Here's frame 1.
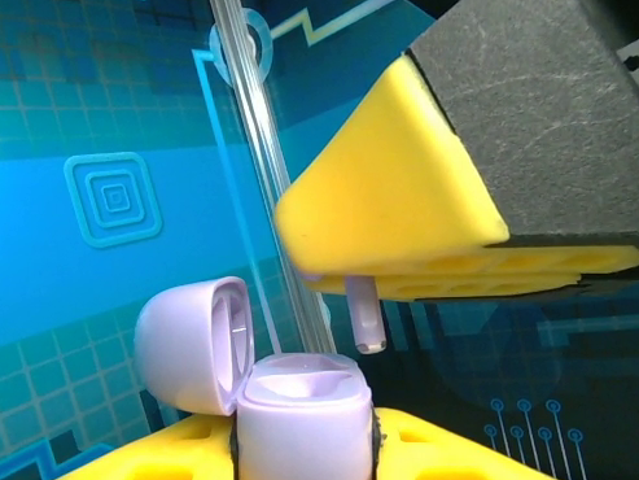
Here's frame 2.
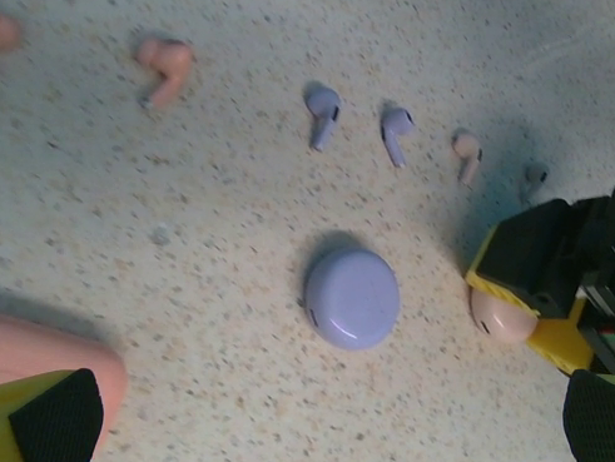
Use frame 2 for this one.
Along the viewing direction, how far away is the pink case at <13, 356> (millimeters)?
158
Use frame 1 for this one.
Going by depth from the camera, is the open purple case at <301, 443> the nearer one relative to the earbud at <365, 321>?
yep
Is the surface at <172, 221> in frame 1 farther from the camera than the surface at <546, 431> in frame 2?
yep
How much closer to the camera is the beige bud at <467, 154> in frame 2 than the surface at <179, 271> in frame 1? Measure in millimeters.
385
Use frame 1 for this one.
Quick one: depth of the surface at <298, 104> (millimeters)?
799
